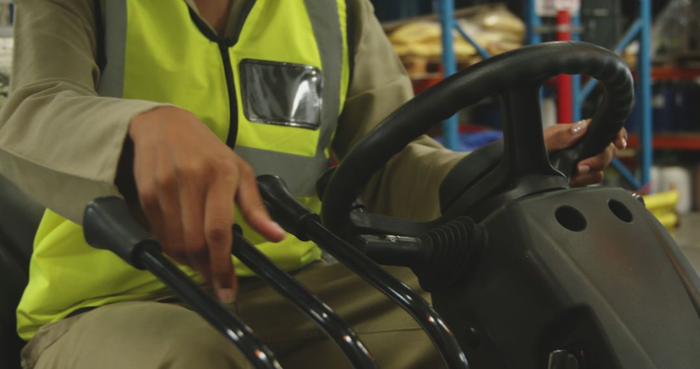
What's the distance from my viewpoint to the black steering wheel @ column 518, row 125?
approximately 120.6 centimeters
